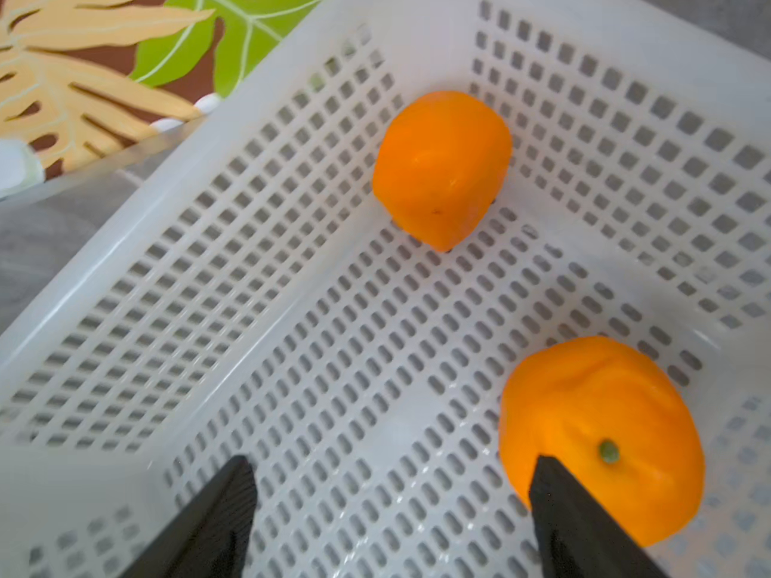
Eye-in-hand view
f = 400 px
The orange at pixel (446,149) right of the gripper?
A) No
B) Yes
B
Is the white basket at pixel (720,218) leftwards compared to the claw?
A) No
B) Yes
A
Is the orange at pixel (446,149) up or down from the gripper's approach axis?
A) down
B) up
B
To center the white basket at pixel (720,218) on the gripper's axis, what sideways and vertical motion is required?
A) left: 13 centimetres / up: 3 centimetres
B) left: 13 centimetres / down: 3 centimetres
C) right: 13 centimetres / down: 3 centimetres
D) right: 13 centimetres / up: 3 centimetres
D
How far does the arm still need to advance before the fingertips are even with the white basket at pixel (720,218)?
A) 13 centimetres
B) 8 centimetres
B
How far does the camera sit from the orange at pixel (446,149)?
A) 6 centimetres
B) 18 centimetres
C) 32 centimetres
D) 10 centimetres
B
